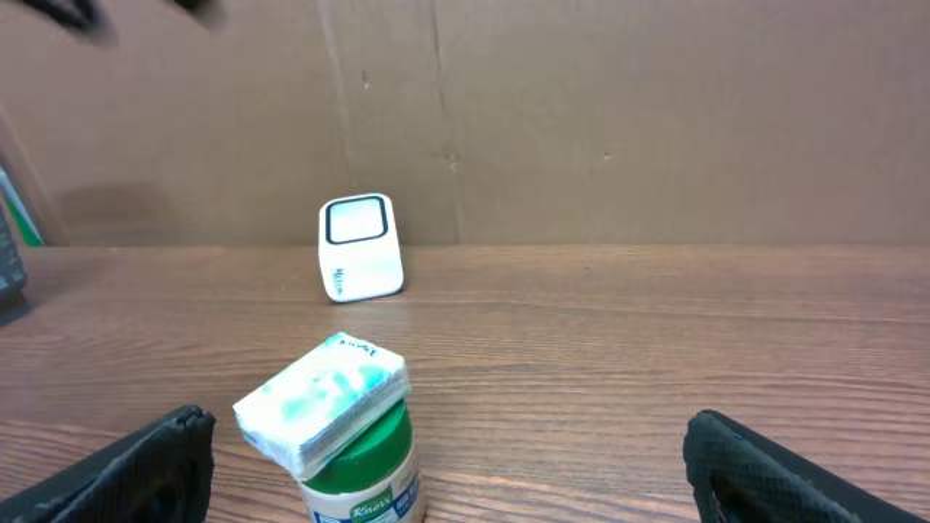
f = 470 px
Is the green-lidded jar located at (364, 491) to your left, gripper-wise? Yes
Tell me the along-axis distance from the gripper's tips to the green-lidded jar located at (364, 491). 9.3 centimeters
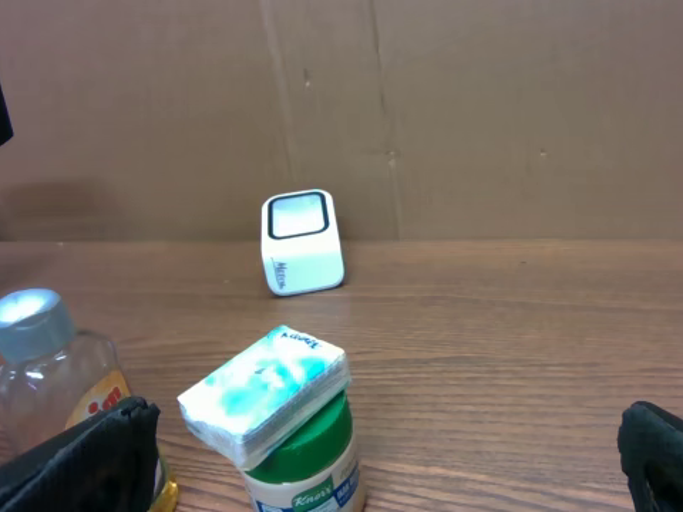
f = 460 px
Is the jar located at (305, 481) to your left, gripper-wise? Yes
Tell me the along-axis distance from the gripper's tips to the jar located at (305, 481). 9.2 centimeters
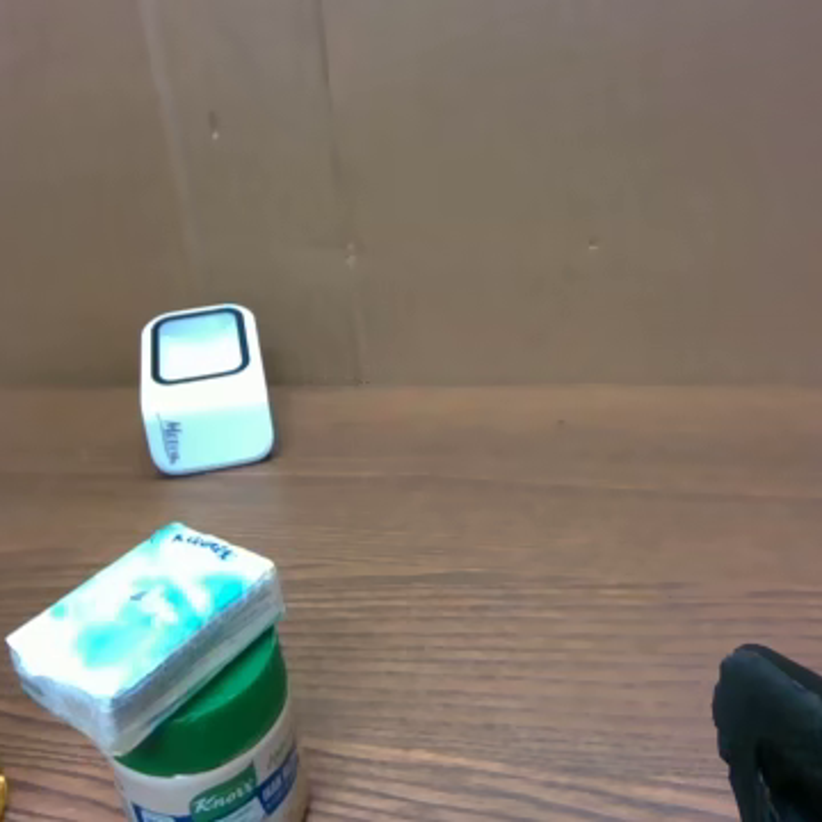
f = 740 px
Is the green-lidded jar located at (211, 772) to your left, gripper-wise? Yes
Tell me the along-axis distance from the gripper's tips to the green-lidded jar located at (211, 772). 9.2 centimeters
